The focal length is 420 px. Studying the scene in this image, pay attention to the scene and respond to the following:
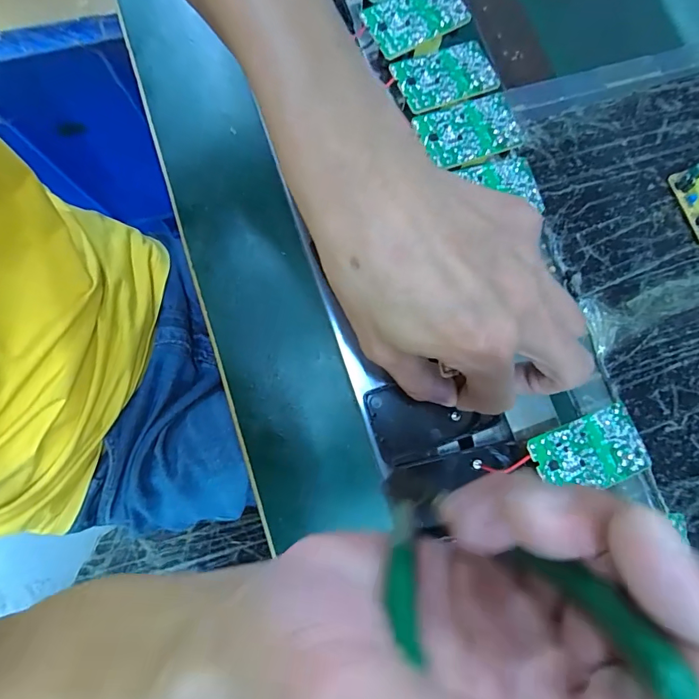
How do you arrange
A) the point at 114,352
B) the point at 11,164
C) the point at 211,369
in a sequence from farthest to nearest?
1. the point at 211,369
2. the point at 114,352
3. the point at 11,164

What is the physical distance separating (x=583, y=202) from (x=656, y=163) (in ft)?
0.247

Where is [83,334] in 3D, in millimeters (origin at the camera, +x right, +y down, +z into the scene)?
(-220, -12, 366)

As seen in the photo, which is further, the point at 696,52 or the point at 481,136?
the point at 696,52

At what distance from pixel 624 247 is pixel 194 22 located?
402 mm

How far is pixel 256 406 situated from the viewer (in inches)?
12.40

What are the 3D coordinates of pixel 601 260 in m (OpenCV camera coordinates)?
(0.195, -0.069, 0.318)

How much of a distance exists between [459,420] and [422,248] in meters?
0.129

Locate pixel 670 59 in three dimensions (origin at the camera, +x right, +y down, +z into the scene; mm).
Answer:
(286, -258, 362)

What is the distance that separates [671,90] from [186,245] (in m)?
0.425

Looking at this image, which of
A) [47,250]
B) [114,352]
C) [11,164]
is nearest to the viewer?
[11,164]

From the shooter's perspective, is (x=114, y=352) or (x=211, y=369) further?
(x=211, y=369)

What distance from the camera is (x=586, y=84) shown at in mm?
352

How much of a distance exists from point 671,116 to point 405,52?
0.247 m

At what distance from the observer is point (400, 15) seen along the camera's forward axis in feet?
0.878

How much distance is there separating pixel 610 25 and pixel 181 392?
525mm

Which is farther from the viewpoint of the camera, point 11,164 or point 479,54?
point 11,164

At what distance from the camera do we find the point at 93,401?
1.240 feet

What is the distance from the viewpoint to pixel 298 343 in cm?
32.9

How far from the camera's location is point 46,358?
0.342 meters

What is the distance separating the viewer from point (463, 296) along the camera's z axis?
0.159 meters

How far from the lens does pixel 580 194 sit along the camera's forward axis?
327 mm

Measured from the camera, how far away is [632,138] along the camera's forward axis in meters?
0.337
